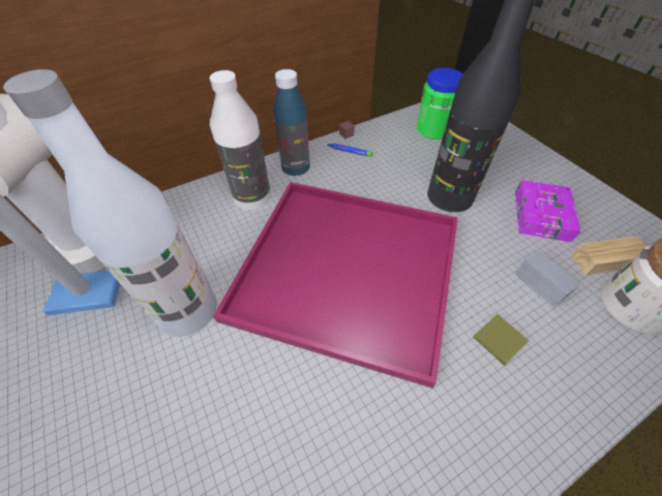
distance camera to the jar at (437, 102) = 62.0 centimetres.
the spot at pixel (442, 107) rearward offset from the spot at pixel (353, 257) = 11.8 centimetres.
straight-line distance the block at (606, 254) to the jar at (437, 102) = 35.2 centimetres.
farther object (the spot at pixel (647, 311) | the block at (606, 254)) = The block at (606, 254).
the bottle at (239, 144) camera range = 47.4 centimetres.
distance camera to the spot at pixel (511, 213) = 56.1 centimetres.
